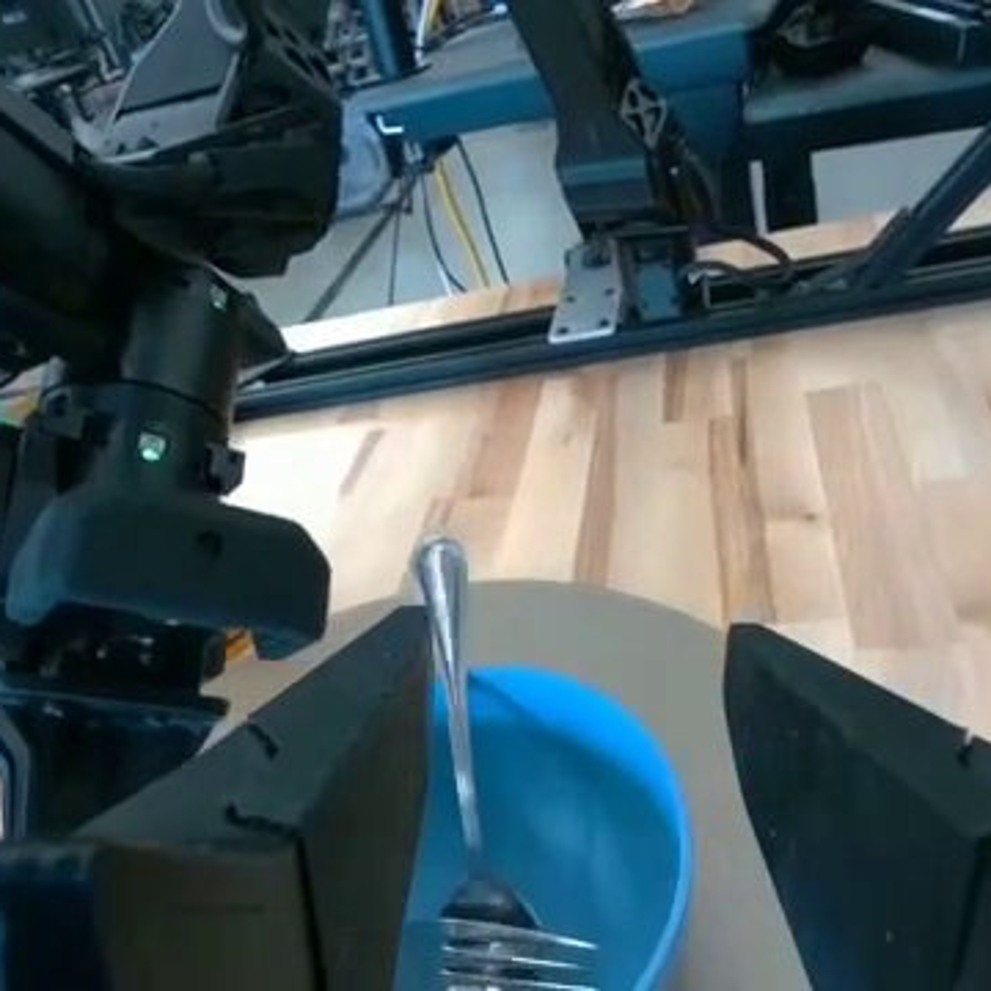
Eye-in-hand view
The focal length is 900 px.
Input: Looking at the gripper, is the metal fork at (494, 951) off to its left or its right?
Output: Confirmed: left.
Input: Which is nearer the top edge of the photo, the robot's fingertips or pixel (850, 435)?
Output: Pixel (850, 435) is closer to the top edge than the robot's fingertips.
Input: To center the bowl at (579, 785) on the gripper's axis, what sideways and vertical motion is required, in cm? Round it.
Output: To line the gripper up with the bowl at (579, 785) in its own frame, it should move 2 cm to the right and 15 cm down.
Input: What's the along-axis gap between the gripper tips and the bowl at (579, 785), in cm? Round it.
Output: Close to 17 cm.
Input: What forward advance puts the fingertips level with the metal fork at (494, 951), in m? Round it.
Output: About 0.13 m along the axis.
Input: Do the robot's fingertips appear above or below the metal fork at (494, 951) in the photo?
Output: The robot's fingertips appear above the metal fork at (494, 951) in the photo.
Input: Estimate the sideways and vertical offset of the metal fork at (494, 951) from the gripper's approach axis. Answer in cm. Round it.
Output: The gripper should go 1 cm to the left and 18 cm down.
